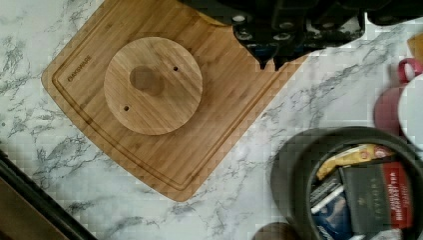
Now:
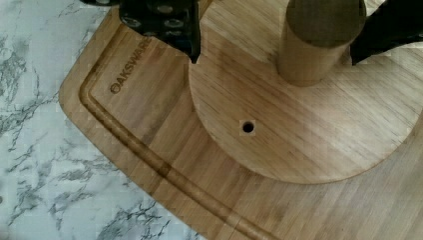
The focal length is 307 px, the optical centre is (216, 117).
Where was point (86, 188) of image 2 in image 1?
[50, 124]
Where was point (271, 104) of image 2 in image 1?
[137, 100]
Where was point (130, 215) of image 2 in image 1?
[71, 140]
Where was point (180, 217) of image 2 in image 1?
[94, 143]
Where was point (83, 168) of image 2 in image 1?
[50, 114]
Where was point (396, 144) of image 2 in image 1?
[181, 124]
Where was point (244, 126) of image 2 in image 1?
[125, 107]
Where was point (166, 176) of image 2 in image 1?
[90, 124]
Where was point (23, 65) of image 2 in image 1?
[21, 55]
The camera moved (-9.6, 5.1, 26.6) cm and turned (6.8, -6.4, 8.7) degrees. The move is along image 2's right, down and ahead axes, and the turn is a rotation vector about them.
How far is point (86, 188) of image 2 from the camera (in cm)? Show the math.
In image 1: (50, 124)
Lens distortion: small
With the camera's turn undone = (50, 124) rotated by (-6.8, 6.4, -8.7) degrees = (95, 181)
Parallax in x = 95 − 86 = 9 px, too small to triangulate
Estimated depth ≈ 24.1 cm
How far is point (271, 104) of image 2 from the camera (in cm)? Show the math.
In image 1: (137, 100)
Lens distortion: small
With the camera's turn undone = (137, 100) rotated by (-6.8, 6.4, -8.7) degrees = (174, 146)
Parallax in x = 174 − 271 = -97 px
Pixels from centre = 174 − 216 = -42 px
Depth = (focal length × move right − pixels from centre × move ahead) / parallax = (307 × (-9.6) − (-42) × 26.6) / (-97) = (-2947.2 − (-1117.2)) / (-97) = -1830 / (-97) = 18.9 cm
